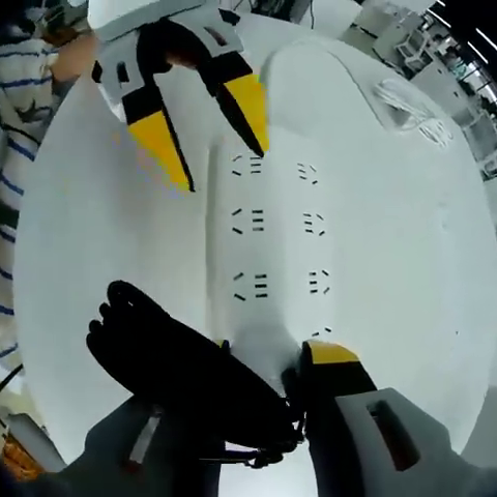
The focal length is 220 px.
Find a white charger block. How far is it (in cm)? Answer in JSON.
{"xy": [270, 279], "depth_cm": 15.4}
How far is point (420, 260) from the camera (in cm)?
25.9
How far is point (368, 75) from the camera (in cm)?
32.2
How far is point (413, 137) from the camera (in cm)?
32.1
